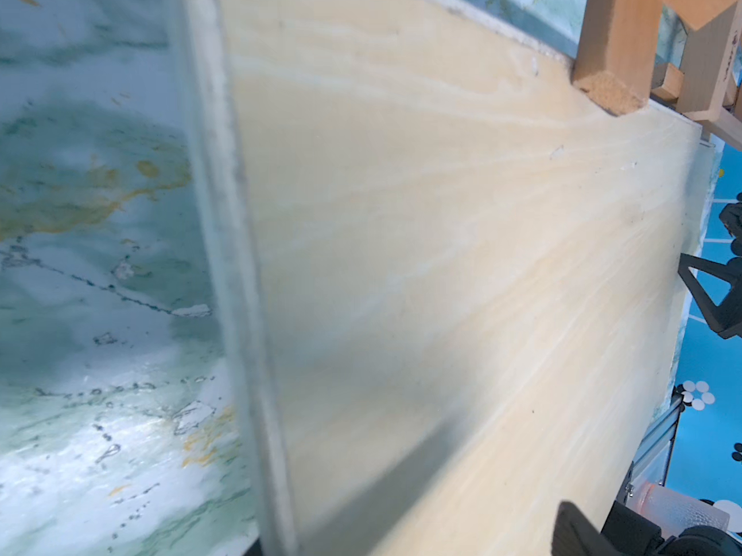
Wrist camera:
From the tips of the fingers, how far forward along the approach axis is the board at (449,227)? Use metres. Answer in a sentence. The forward offset of the board at (449,227) from the gripper's fingertips along the approach axis is 0.026 metres.
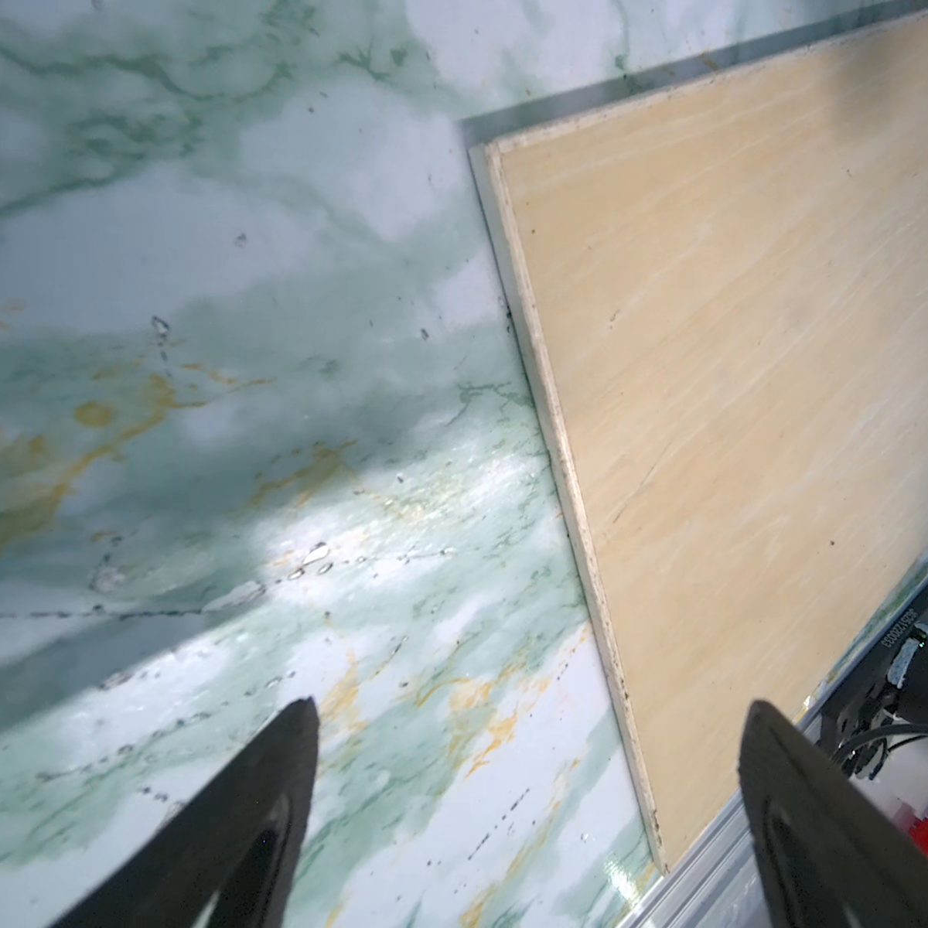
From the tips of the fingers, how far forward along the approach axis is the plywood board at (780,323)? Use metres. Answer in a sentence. The forward offset of the plywood board at (780,323) from the gripper's fingertips along the approach axis is 0.130 metres.
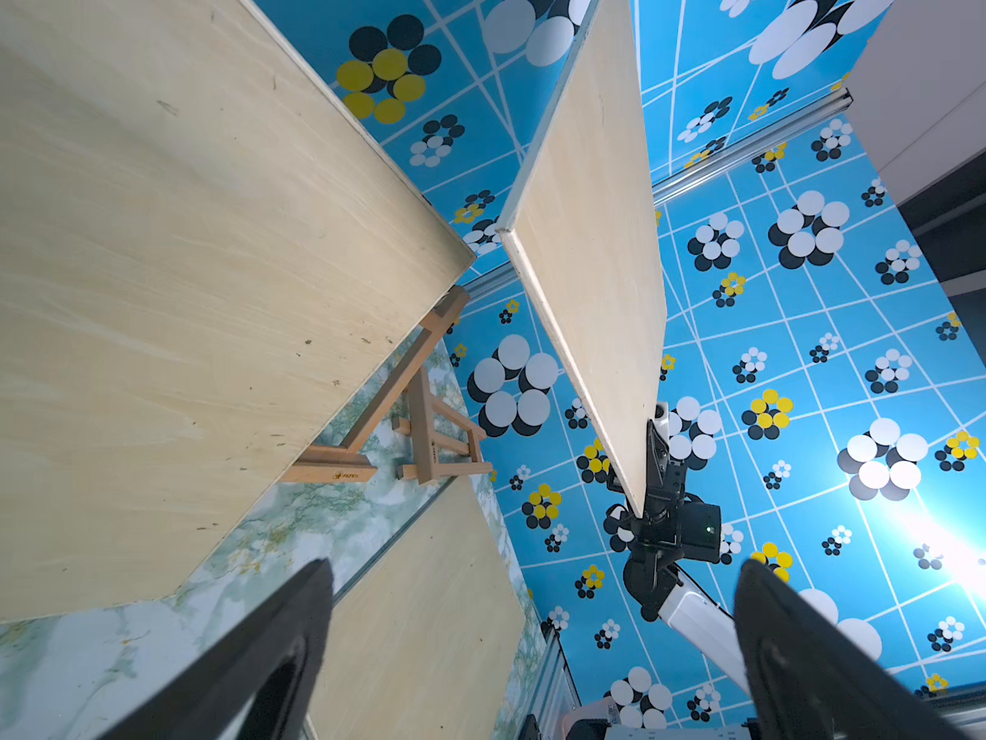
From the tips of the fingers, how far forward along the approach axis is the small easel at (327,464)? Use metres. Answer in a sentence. The forward offset of the small easel at (327,464) from the gripper's fingertips along the approach axis is 0.277 metres.
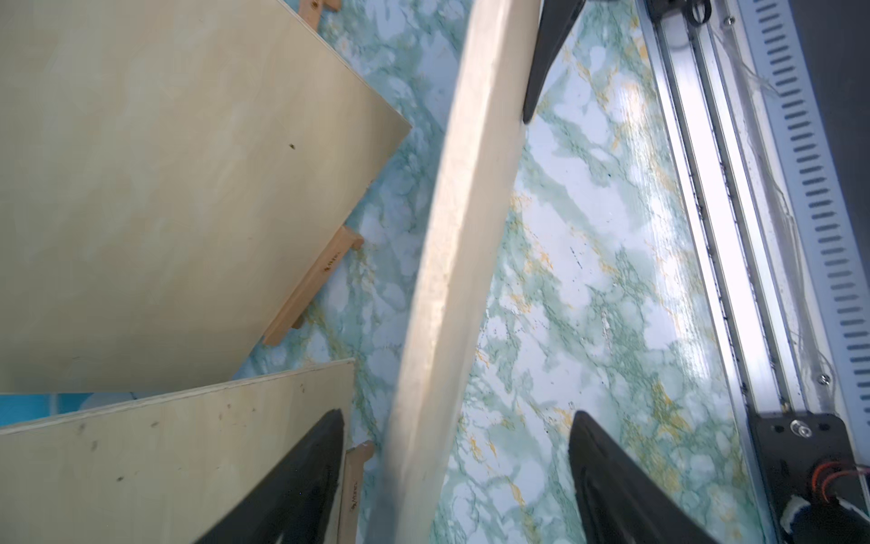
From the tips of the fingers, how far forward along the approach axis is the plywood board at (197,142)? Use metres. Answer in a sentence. The forward offset of the plywood board at (197,142) from the gripper's fingertips along the approach axis is 0.229 metres.
